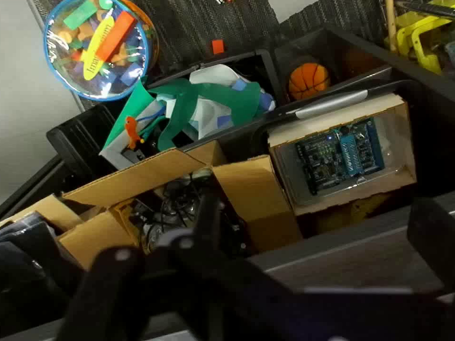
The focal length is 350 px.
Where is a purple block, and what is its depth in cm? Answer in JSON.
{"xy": [128, 75], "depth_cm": 104.1}
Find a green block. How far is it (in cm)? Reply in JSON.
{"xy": [75, 20], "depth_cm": 98.2}
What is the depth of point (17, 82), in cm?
127.6
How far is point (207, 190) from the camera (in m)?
0.60
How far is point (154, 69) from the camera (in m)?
1.22
